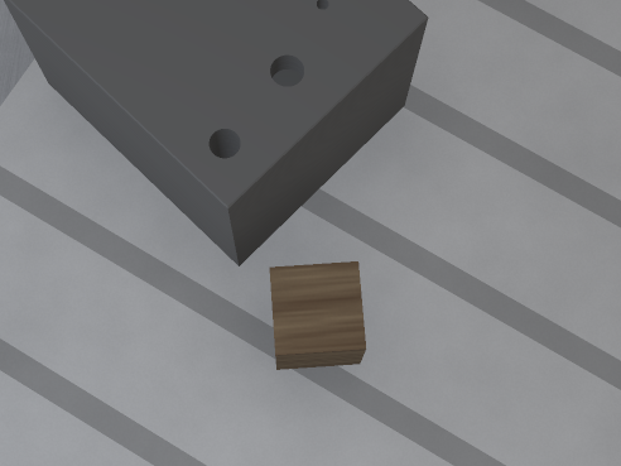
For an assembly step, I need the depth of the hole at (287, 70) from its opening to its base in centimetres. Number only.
1.0
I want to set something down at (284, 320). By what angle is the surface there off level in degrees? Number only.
0
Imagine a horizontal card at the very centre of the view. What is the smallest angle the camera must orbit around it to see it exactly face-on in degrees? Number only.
17
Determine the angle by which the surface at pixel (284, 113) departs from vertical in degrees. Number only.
90
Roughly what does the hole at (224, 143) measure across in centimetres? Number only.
1.0
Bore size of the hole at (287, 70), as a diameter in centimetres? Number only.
1.1
